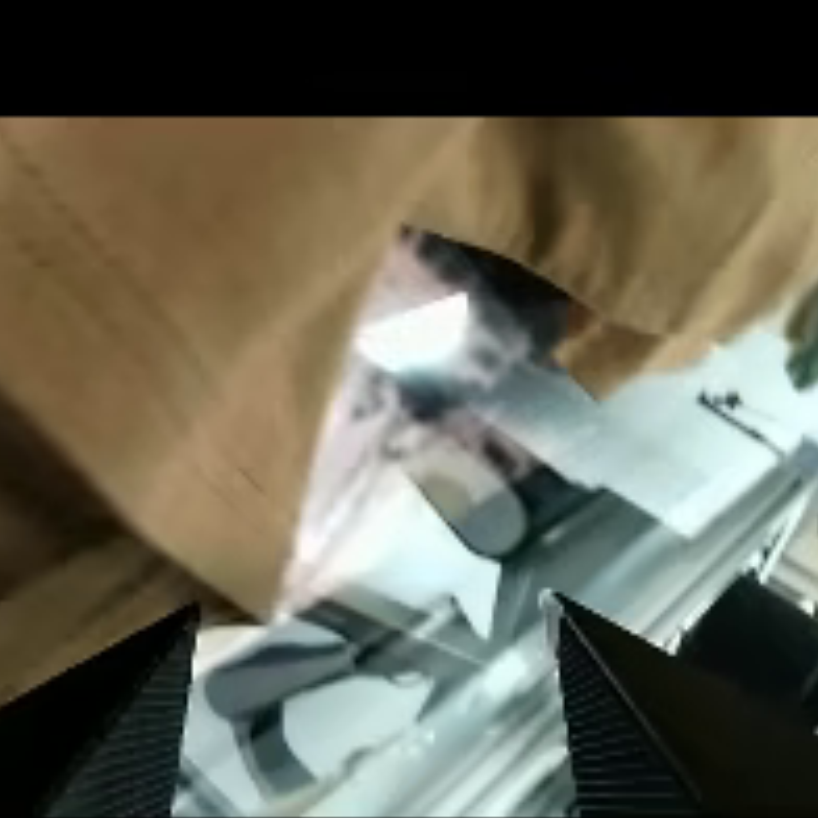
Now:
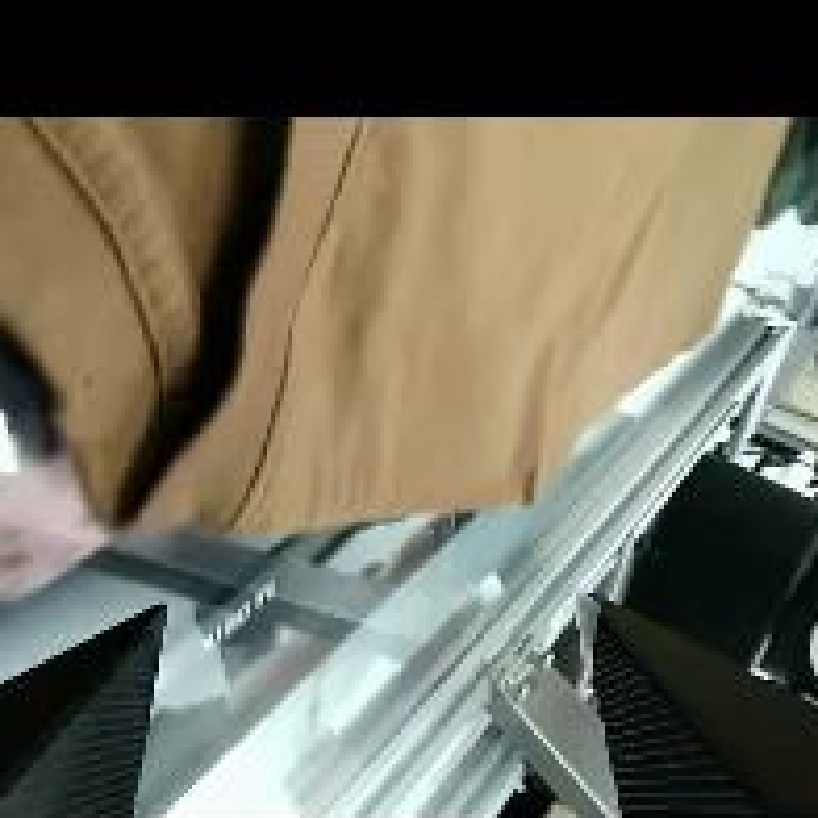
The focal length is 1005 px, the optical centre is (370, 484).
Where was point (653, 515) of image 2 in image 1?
[697, 607]
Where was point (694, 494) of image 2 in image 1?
[731, 596]
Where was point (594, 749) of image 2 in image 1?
hidden
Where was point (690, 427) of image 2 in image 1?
[731, 549]
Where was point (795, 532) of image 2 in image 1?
[810, 637]
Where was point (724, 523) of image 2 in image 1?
[753, 623]
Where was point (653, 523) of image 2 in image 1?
[696, 615]
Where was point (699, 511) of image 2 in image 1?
[733, 610]
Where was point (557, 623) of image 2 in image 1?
hidden
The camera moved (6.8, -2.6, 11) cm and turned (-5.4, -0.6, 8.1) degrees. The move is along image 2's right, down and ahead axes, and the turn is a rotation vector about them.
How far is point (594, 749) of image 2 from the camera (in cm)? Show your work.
Same point in image 1: hidden, so can't triangulate
Estimated depth ≈ 37.8 cm
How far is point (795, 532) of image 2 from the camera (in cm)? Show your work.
Same point in image 1: (810, 637)
Lens distortion: small
With the camera's turn undone = (810, 637) rotated by (5.4, 0.6, -8.1) degrees = (830, 478)
Parallax in y = 478 - 532 = -54 px
Pixels from centre = 478 - 484 = -6 px
Depth = (focal length * move down - pixels from centre * move ahead) / parallax = (1005 * (-2.6) - (-6) * 11) / (-54) = (-2613 - (-66)) / (-54) = -2547 / (-54) = 47.2 cm
